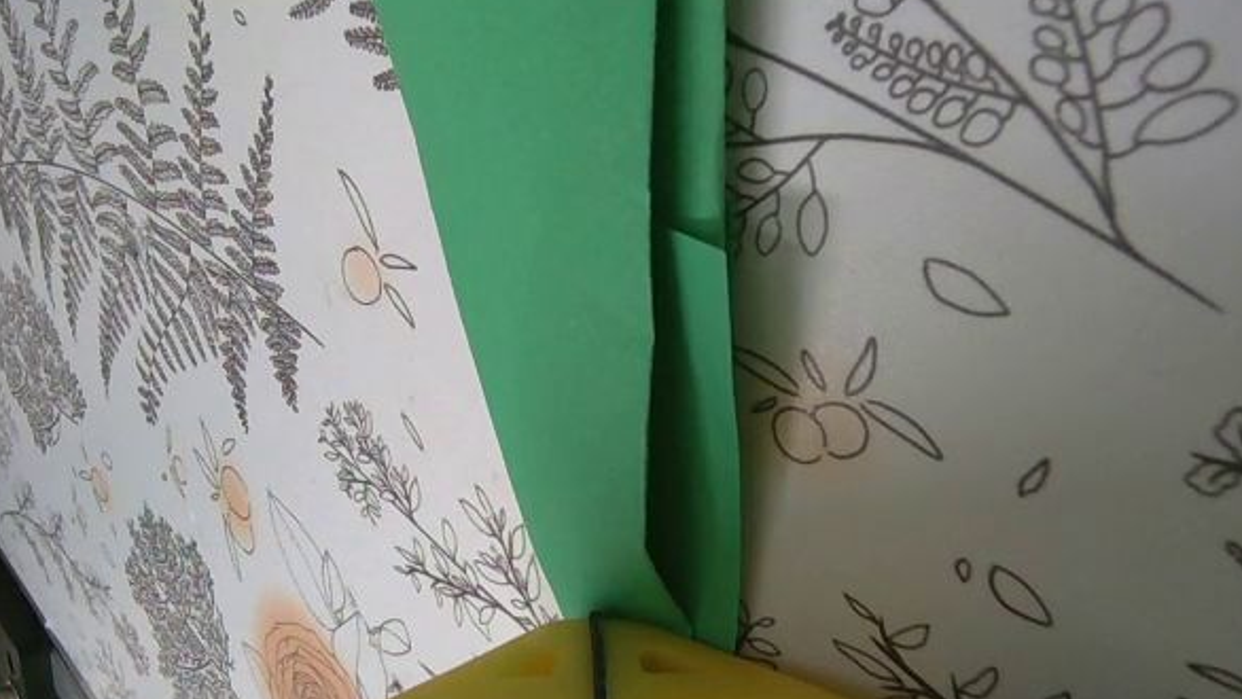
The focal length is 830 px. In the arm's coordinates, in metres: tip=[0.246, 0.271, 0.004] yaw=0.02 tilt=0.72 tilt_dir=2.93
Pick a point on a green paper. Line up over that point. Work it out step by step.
Green paper: pixel (545, 155)
Spot straight below the gripper: (610, 654)
Offset right in the image ≈ -0.003 m
Offset up in the image ≈ 0.056 m
Image right, in the arm's axes = (cos(yaw), sin(yaw)) = (cos(0.02), sin(0.02)) = (1.000, 0.020)
Image up, in the arm's axes = (-sin(yaw), cos(yaw)) = (-0.020, 1.000)
Move = offset right · image right + offset up · image up = -0.003 · (1.000, 0.020) + 0.056 · (-0.020, 1.000) = (-0.004, 0.056) m
Goal = tip + move = (0.246, 0.271) + (-0.004, 0.056) = (0.242, 0.327) m
Length of the move = √((-0.004)² + 0.056²) = 0.056 m
Lined up before moving (within 0.02 m)? 0.056 ≥ 0.02, so no
